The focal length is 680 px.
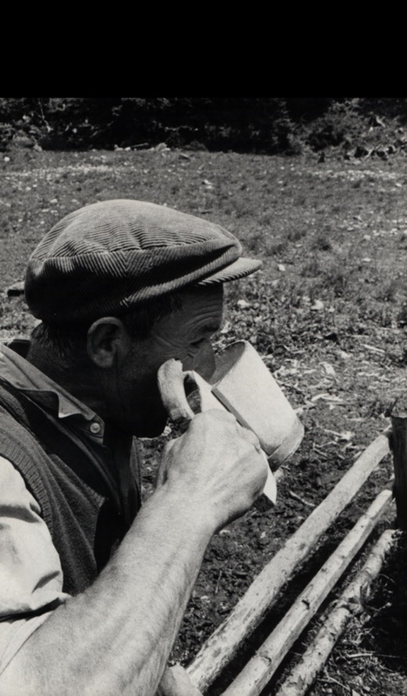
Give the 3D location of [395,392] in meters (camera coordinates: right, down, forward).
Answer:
(1.53, 0.36, 5.41)

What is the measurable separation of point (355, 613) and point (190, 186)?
11.3m

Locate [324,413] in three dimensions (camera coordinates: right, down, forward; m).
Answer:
(0.92, 0.50, 5.15)

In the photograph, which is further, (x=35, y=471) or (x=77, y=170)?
(x=77, y=170)

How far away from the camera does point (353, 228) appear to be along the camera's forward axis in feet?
34.6

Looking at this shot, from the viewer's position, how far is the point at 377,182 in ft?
46.1

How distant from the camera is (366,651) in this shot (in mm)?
3180

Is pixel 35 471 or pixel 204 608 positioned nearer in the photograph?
pixel 35 471

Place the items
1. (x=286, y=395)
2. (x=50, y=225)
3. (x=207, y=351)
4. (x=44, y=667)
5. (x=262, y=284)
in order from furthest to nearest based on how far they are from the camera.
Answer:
(x=50, y=225) → (x=262, y=284) → (x=286, y=395) → (x=207, y=351) → (x=44, y=667)

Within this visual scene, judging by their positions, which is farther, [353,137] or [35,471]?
[353,137]

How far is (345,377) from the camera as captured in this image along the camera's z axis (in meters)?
5.68

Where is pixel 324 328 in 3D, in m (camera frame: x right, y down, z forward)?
(1.15, -0.19, 6.45)

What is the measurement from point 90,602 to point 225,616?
243cm

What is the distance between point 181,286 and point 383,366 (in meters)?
4.59

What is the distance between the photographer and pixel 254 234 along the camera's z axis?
1015cm

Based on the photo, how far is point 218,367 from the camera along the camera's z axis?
1795 mm

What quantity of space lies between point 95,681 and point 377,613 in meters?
2.67

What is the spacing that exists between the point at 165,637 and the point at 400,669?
2.39 m

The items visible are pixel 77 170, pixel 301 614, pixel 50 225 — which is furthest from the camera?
pixel 77 170

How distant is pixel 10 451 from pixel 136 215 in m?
0.60

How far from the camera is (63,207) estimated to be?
1191 cm

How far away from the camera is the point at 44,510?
53.4 inches

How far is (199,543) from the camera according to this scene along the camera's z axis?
4.08 feet
